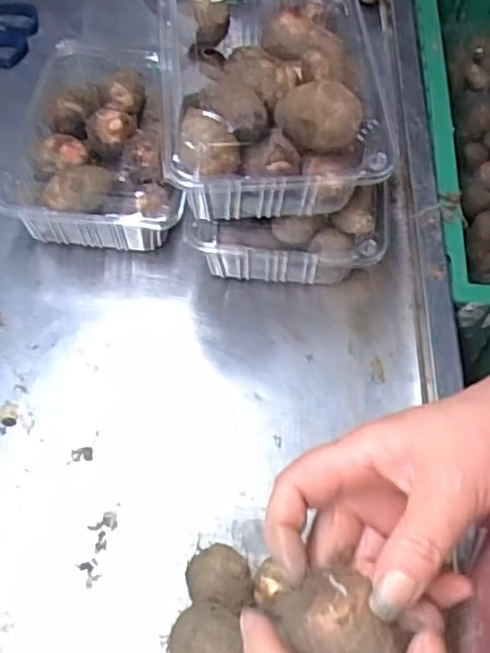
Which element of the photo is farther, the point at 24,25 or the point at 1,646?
the point at 24,25

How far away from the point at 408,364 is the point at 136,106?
0.905 ft

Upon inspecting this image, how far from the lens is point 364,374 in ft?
1.502

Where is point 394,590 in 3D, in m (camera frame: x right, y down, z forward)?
(0.056, 0.099, 0.259)

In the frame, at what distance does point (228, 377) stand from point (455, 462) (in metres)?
0.205

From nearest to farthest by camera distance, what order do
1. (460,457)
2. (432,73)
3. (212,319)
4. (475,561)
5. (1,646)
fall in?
(460,457) < (475,561) < (1,646) < (212,319) < (432,73)

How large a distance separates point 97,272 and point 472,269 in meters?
0.387

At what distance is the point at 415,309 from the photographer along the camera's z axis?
48.5 centimetres

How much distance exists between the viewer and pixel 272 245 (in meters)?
0.442

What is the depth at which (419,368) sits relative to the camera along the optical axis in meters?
0.463

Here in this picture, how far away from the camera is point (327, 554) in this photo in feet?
0.970

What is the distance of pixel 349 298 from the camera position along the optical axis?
1.597 feet

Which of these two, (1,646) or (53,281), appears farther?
(53,281)

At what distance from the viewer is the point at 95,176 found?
0.448m

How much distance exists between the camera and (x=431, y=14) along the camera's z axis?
0.650m

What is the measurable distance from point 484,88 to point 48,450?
0.670 metres

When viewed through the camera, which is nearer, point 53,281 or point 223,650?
point 223,650

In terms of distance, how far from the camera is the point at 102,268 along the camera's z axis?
495 millimetres

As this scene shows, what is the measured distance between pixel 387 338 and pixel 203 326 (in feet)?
0.416

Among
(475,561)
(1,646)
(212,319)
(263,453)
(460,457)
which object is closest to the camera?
(460,457)

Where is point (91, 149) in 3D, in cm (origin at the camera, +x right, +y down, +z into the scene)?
(-11.2, -12.9, 49.2)

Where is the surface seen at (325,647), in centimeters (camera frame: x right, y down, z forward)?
(2.9, 11.8, 25.3)

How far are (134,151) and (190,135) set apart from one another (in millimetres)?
106
